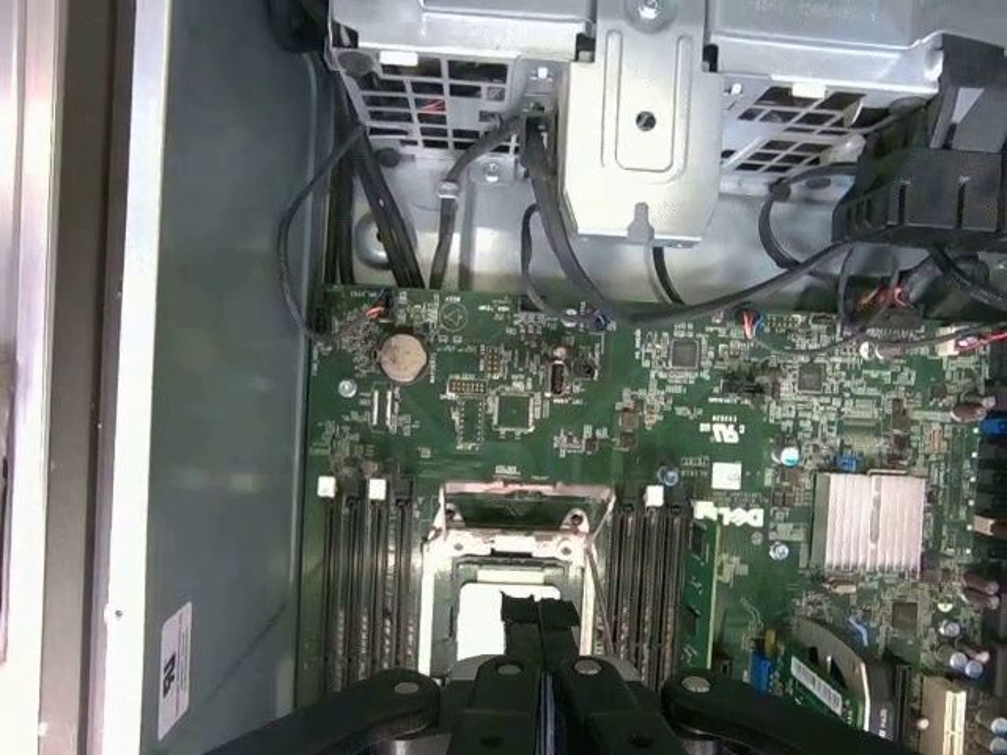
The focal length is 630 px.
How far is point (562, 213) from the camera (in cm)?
20.0
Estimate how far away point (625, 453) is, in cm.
27.9
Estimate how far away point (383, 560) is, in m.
0.273
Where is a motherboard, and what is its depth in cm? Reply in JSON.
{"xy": [746, 510], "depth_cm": 28.2}
